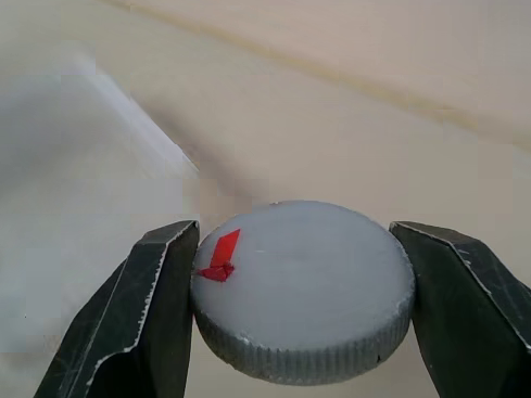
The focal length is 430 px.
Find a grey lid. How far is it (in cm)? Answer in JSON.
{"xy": [303, 289], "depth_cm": 8.3}
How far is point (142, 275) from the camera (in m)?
0.07
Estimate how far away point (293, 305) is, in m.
0.08
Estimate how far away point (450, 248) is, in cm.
7.6
